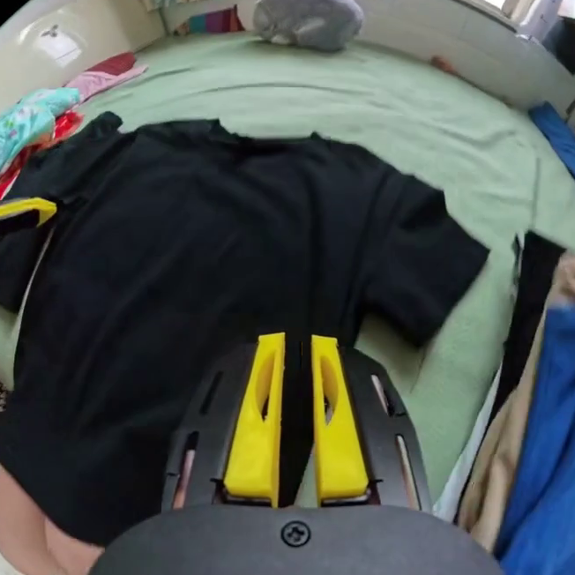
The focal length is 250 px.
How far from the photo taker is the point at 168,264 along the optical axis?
0.842ft

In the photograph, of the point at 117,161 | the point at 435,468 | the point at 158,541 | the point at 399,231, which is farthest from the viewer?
the point at 117,161

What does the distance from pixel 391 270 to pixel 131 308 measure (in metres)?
0.27

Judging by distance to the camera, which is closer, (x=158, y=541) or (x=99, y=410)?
(x=158, y=541)

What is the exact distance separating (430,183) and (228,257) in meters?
0.29

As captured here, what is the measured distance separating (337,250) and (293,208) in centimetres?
7.4

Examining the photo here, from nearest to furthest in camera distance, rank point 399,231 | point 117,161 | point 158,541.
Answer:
point 158,541, point 399,231, point 117,161

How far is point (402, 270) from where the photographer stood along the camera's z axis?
22.6 centimetres

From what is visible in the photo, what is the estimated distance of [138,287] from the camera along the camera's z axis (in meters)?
0.25

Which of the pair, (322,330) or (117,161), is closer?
(322,330)

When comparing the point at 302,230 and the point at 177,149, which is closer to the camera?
the point at 302,230

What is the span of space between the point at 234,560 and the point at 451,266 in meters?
0.29

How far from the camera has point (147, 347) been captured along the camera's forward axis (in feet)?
0.71

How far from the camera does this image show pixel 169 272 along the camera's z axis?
0.827 ft

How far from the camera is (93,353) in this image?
217 millimetres

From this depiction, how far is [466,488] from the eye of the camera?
12.4 centimetres

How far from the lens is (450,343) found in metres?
0.20

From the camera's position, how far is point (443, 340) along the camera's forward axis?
206 mm

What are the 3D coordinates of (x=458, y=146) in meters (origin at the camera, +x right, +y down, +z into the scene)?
(0.309, -0.288, 0.373)

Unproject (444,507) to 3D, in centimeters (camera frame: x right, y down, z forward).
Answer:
(13.9, 18.4, 12.9)

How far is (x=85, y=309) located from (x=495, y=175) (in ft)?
2.17

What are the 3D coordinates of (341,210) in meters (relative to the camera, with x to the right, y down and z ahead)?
(0.057, -0.085, 0.264)

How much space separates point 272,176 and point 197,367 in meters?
0.24
